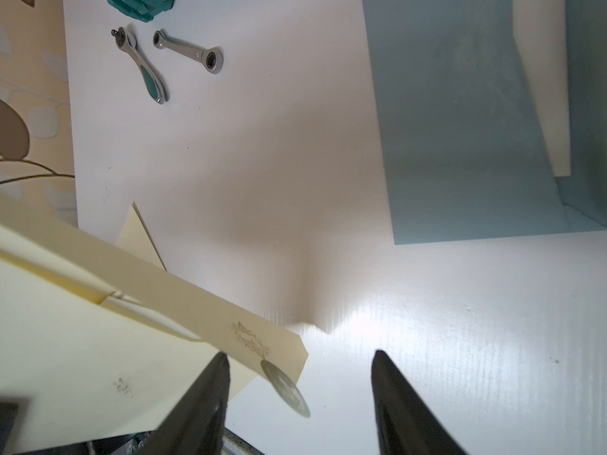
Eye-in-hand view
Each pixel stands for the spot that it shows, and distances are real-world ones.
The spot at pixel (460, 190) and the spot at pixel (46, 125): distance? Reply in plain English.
As the crow flies, the spot at pixel (460, 190) to the spot at pixel (46, 125) is 0.768 metres.

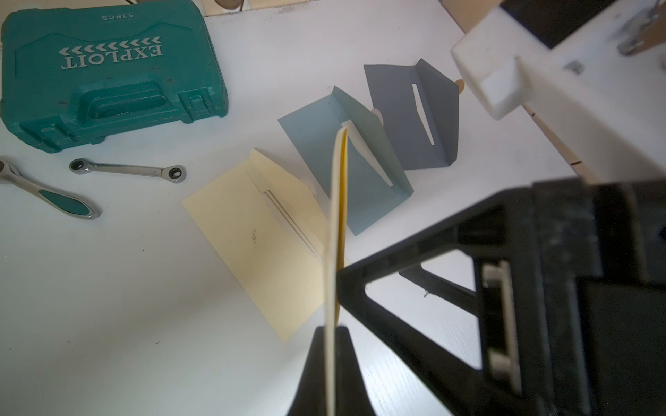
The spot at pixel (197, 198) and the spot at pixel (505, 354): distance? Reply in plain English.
As the crow flies, the spot at pixel (197, 198) to the spot at pixel (505, 354) is 0.344 metres.

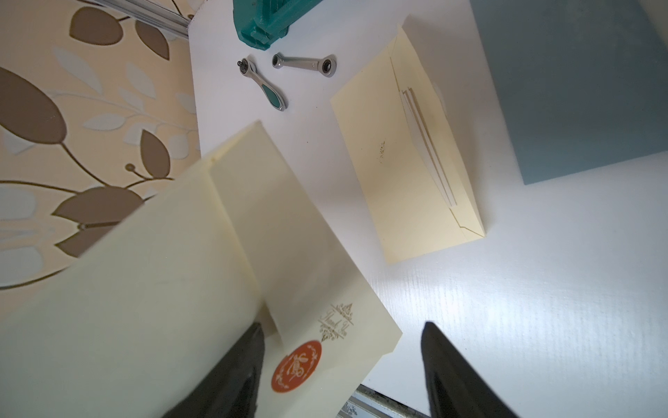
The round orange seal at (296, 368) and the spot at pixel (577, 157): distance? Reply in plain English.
As the crow flies, the round orange seal at (296, 368) to the spot at pixel (577, 157) is 0.237 metres.

